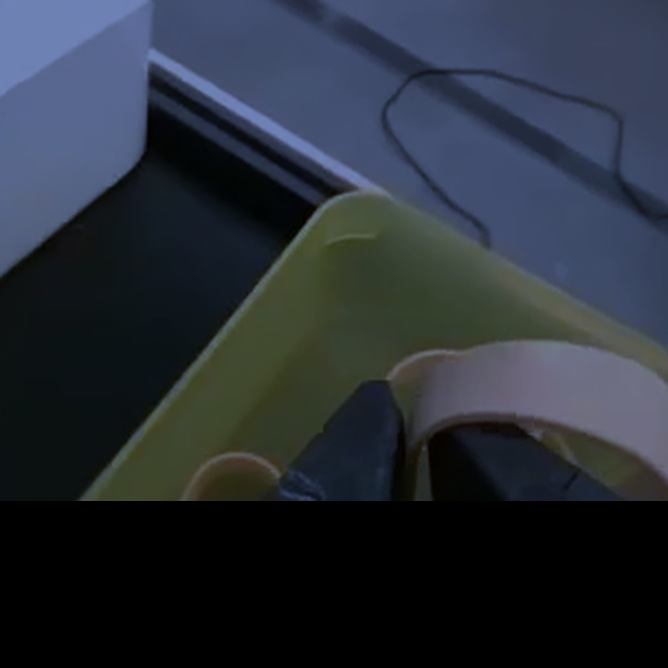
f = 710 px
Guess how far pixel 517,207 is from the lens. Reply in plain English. 145.4 cm from the camera.
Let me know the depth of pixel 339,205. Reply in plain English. It's roughly 22.2 cm from the lens.
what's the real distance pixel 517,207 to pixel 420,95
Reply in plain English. 35.2 cm or so.
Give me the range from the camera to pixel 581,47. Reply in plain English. Close to 180.7 cm.
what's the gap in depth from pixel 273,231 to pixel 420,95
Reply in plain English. Pixel 420,95 is 131.6 cm farther back.
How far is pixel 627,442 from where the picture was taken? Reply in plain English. About 8.6 cm from the camera.
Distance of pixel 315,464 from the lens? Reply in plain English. It's about 7.5 cm away.
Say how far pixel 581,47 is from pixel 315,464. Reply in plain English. roughly 191.7 cm
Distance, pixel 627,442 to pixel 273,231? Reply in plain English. roughly 22.2 cm
